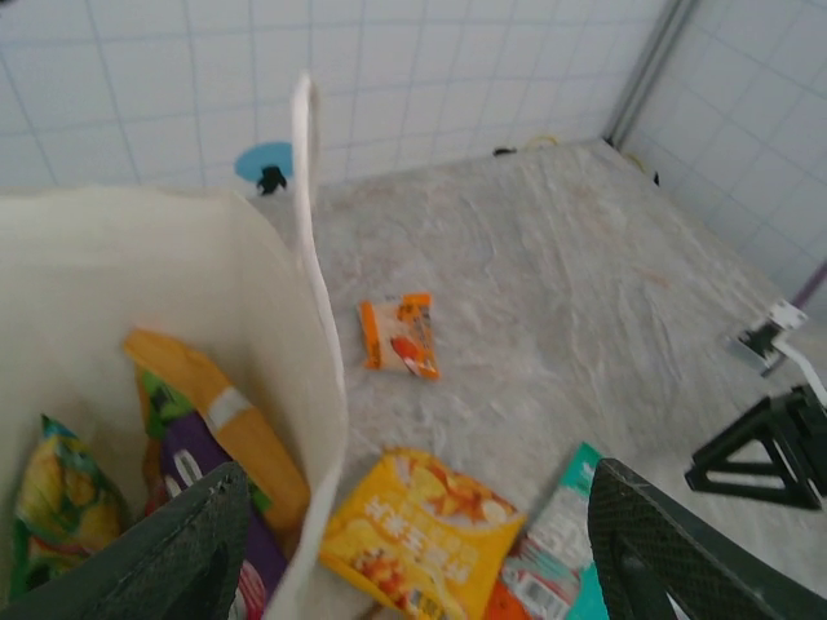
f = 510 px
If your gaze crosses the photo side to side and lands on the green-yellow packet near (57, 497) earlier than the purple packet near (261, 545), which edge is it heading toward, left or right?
right
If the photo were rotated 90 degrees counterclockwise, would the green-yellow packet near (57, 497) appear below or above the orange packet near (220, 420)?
below
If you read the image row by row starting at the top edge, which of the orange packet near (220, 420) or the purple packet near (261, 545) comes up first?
the orange packet
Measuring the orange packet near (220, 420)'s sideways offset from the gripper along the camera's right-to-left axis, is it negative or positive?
positive
